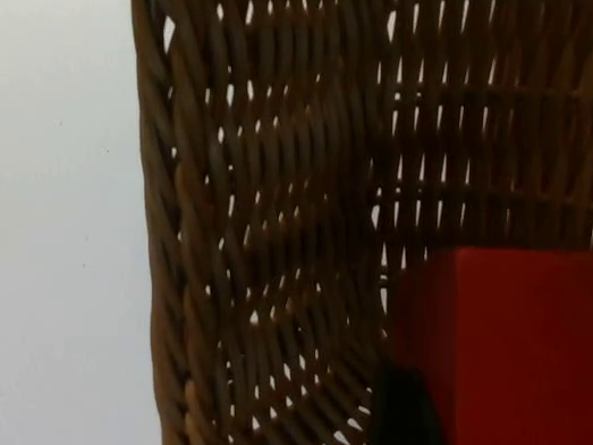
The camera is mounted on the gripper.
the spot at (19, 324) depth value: 268 millimeters
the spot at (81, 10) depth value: 279 millimeters
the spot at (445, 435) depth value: 92 millimeters
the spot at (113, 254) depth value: 268 millimeters
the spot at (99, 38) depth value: 277 millimeters
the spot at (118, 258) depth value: 268 millimeters
